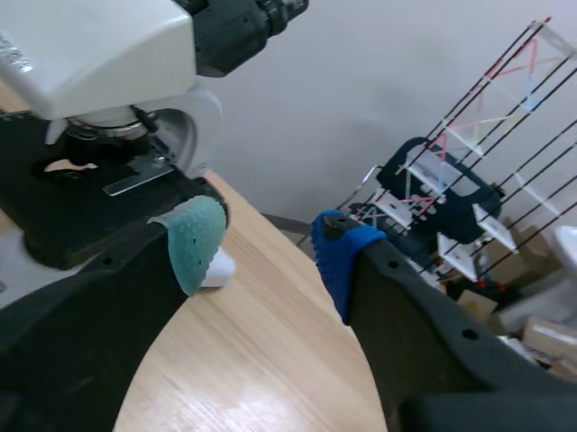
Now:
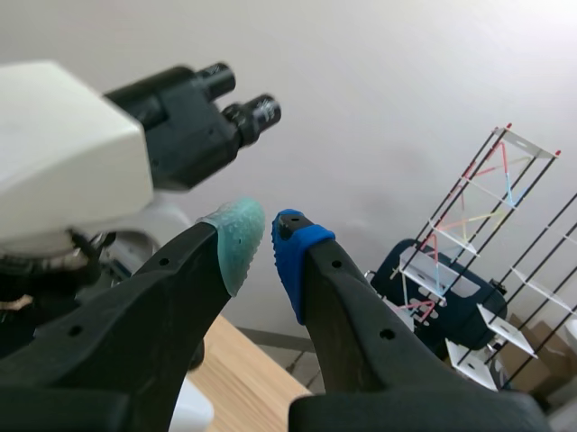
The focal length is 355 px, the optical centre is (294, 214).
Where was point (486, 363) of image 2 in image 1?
[471, 255]
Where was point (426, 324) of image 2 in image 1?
[423, 218]
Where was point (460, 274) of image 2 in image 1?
[463, 174]
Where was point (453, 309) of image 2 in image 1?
[450, 206]
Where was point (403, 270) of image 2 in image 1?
[409, 167]
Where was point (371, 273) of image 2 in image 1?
[379, 167]
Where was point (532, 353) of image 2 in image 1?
[514, 249]
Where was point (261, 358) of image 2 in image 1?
[274, 233]
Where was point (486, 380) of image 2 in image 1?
[468, 269]
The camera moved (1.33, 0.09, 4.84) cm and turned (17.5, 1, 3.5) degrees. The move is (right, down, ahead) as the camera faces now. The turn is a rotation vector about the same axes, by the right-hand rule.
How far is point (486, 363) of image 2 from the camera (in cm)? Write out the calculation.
In image 1: (471, 255)
Lens distortion: small
Corrected for the turn = (471, 255) rotated by (-17.5, -1, -3.5) degrees = (483, 360)
Disparity in x = 483 - 486 = -3 px, too small to triangulate
Depth by eye ≈ 117.8 cm
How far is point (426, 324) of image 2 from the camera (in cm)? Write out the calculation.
In image 1: (423, 218)
Lens distortion: small
Corrected for the turn = (423, 218) rotated by (-17.5, -1, -3.5) degrees = (425, 322)
Disparity in y = 322 - 324 = -2 px, too small to triangulate
Depth by eye ≈ 125.8 cm
